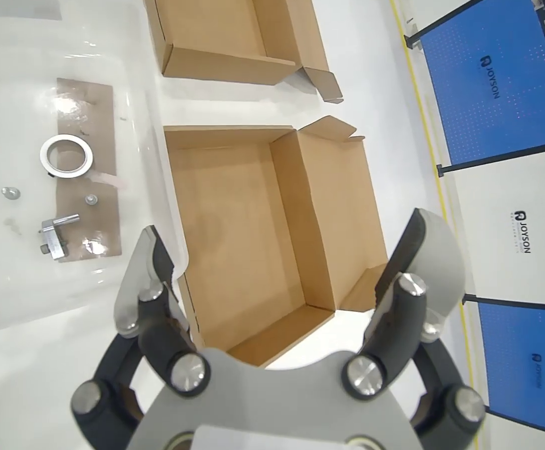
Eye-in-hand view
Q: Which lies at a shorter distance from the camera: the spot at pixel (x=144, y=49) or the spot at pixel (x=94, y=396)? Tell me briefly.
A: Looks like the spot at pixel (x=94, y=396).
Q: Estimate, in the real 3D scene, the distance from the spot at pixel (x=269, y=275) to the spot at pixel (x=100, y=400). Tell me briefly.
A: About 0.348 m.
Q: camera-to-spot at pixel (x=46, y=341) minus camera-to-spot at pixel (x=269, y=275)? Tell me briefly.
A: Looks like -0.166 m.
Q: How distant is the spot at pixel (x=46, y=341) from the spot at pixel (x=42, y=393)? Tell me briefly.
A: I get 0.055 m.
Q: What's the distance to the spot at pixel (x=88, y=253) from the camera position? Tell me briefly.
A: That's 0.270 m.
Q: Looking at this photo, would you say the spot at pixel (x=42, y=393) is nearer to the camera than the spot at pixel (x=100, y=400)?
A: No.
